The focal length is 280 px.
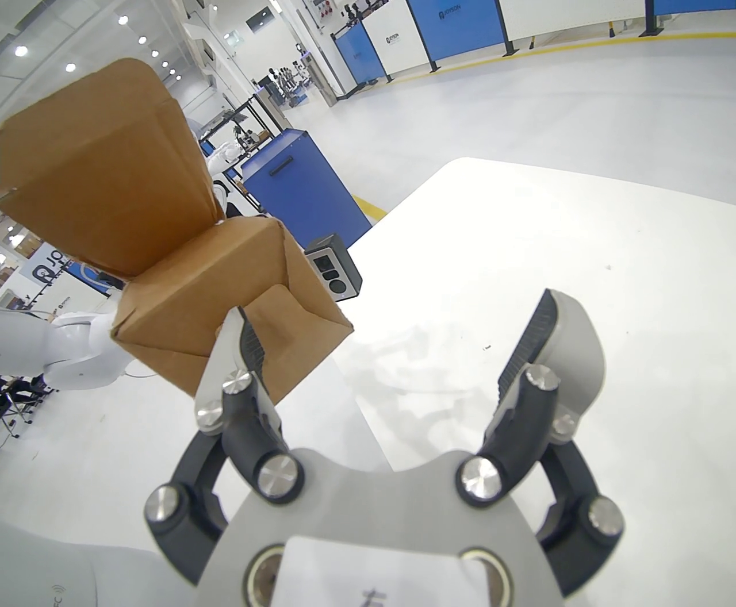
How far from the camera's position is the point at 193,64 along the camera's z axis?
198.36 inches

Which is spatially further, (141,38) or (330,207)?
(141,38)

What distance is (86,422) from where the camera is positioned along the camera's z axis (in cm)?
248.9

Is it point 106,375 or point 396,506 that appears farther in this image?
point 106,375

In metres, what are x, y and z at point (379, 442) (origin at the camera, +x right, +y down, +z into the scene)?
(0.003, 0.210, 0.388)

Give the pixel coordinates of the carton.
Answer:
[172, 275]

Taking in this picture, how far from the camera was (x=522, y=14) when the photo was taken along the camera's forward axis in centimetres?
259.5

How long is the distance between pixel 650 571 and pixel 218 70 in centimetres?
740.8

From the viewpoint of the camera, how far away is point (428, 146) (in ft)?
8.10

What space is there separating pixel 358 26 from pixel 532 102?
12.322 feet

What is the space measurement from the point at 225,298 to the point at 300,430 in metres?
1.28

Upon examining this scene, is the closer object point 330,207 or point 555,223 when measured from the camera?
point 555,223

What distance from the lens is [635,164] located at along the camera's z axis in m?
1.32

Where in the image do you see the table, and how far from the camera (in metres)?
[517,229], 0.515 metres

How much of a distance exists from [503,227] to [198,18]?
7613 mm

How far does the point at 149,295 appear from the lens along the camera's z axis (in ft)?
0.45

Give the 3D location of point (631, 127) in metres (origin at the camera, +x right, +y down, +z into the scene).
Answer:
(1.425, -0.954, 1.482)

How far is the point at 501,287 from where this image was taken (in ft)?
1.50

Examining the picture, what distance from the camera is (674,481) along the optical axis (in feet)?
0.78
